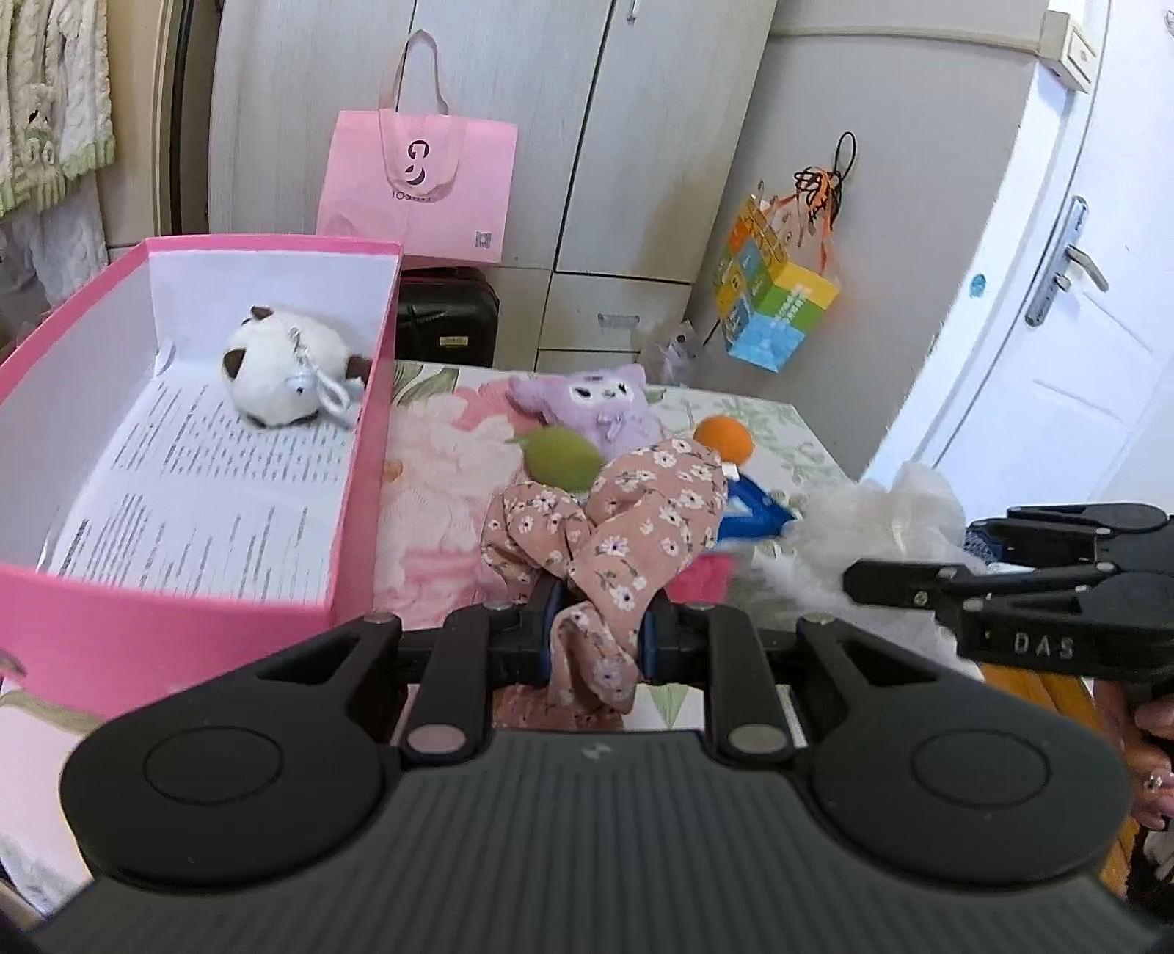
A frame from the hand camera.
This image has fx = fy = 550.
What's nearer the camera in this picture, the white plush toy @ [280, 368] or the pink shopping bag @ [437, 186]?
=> the white plush toy
